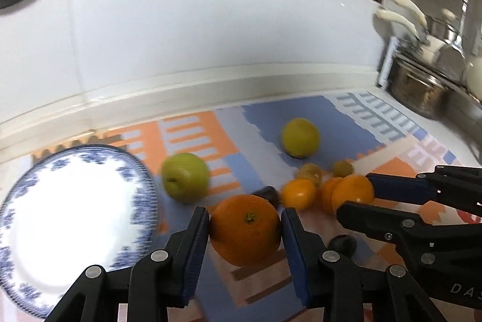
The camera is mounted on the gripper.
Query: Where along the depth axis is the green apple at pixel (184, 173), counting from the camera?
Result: The green apple at pixel (184, 173) sits about 19.7 cm away.
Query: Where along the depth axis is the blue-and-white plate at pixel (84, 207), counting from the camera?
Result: The blue-and-white plate at pixel (84, 207) sits about 19.2 cm away.
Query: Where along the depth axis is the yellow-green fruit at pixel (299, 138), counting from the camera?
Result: The yellow-green fruit at pixel (299, 138) sits about 26.4 cm away.
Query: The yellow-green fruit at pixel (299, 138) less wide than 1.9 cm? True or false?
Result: False
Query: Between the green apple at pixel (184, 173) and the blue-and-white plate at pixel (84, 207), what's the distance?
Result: Estimated: 11.9 cm.
